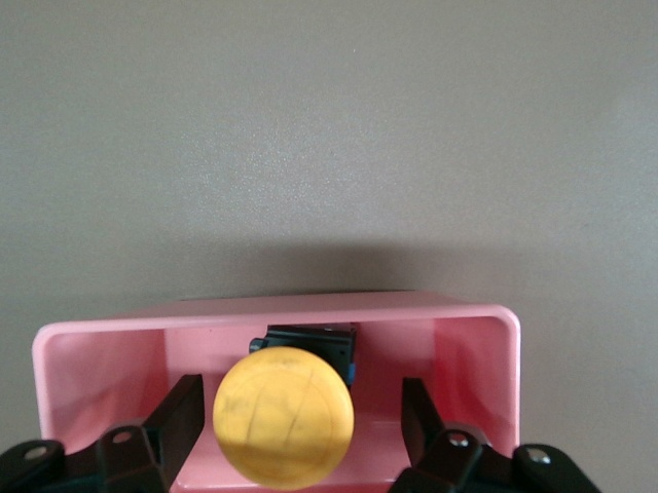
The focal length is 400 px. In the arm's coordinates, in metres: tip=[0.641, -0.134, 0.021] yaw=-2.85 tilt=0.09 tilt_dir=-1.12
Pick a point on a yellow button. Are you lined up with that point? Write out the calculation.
Yellow button: at (282, 411)
Going straight down, the gripper lands at: (305, 392)
Offset right in the picture ≈ -0.002 m
Offset up in the picture ≈ 0.017 m (measured parallel to the ground, though from here the point appears below the landing spot)
Picture right, in the arm's axes = (cos(yaw), sin(yaw)) = (cos(-2.85), sin(-2.85)) = (-0.958, -0.287)
Picture up, in the arm's axes = (-sin(yaw), cos(yaw)) = (0.287, -0.958)
Move = offset right × picture right + offset up × picture up = -0.002 × (-0.958, -0.287) + 0.017 × (0.287, -0.958) = (0.007, -0.016) m
Target = tip + move = (0.641, -0.134) + (0.007, -0.016) = (0.648, -0.150) m
Length of the move = √(0.007² + (-0.016)²) = 0.017 m
Lined up (within 0.02 m)? 0.017 < 0.02, so yes
